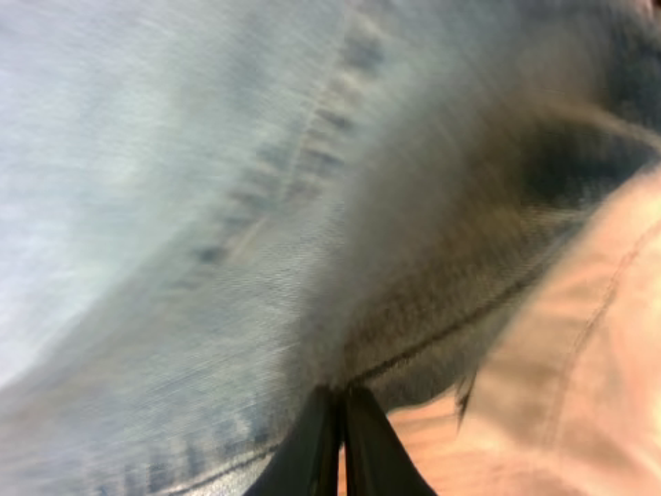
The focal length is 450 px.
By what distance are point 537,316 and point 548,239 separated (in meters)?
0.03

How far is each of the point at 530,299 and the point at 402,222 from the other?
48 millimetres

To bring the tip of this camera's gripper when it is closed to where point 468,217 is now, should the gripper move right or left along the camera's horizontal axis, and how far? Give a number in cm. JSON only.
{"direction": "right", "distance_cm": 4.2}

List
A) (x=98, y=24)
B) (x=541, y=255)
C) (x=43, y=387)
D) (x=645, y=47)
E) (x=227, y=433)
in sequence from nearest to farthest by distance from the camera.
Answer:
(x=645, y=47)
(x=541, y=255)
(x=98, y=24)
(x=227, y=433)
(x=43, y=387)

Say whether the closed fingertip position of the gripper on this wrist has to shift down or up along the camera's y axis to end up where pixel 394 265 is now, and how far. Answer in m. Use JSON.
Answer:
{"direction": "up", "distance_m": 0.029}

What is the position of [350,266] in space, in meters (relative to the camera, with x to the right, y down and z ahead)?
(0.007, 0.006, 0.156)

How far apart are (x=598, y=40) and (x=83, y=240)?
7.73 inches

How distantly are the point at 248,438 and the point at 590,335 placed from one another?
0.450ft

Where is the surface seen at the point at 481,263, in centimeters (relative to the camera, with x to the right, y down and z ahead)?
(4.9, 0.5, 14.3)

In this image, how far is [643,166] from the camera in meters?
0.12

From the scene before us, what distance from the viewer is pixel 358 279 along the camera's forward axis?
0.513ft

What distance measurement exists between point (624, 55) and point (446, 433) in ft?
0.44

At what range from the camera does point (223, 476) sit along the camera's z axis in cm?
19.5

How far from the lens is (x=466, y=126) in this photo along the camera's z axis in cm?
13.4

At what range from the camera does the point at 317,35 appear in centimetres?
14.0

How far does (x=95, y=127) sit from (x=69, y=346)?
10.3cm

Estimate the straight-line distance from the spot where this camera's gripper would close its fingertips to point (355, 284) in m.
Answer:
0.07

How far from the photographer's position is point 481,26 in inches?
4.97

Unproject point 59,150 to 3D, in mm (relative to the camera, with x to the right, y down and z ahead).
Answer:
(-107, -39, 178)

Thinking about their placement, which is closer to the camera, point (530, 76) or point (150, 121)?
point (530, 76)

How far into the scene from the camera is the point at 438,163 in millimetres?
139

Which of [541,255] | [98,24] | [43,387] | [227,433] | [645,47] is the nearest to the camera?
[645,47]

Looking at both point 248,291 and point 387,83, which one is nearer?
point 387,83

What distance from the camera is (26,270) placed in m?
0.20

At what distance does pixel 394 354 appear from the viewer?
159 mm

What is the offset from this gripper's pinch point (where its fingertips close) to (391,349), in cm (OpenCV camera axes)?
(2.0, 0.2, 6.4)

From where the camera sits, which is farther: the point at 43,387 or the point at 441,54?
the point at 43,387
